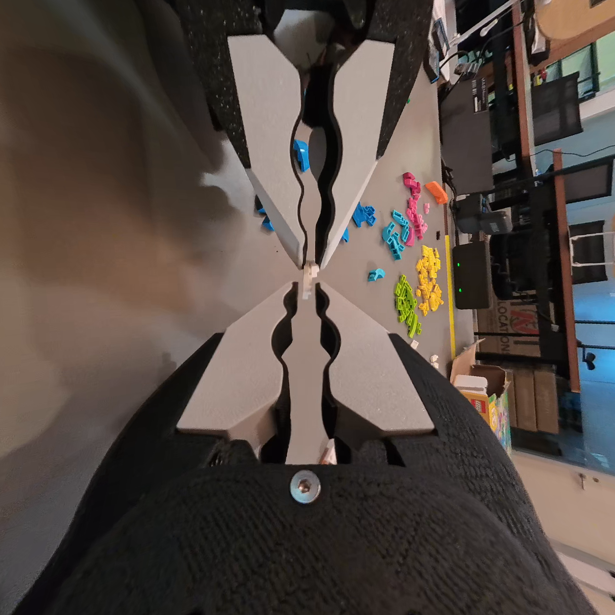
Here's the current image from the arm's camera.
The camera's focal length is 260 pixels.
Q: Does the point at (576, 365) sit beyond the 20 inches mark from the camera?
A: Yes
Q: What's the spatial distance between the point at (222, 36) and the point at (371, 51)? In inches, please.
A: 2.2
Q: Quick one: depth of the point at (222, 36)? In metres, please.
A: 0.088
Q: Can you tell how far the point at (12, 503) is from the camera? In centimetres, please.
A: 9.7
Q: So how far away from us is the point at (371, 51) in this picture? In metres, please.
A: 0.100
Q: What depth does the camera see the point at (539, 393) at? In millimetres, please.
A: 3046
